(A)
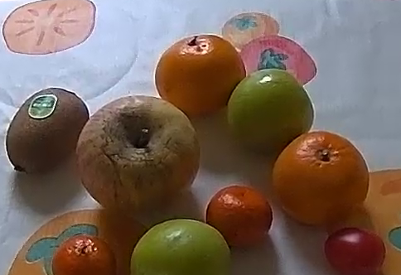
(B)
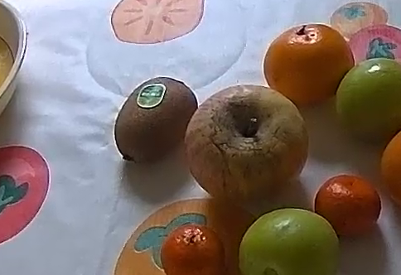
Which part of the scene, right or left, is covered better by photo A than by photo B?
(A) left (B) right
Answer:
B
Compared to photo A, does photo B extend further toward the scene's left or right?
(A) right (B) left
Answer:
B
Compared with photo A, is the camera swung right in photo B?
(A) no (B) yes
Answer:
A
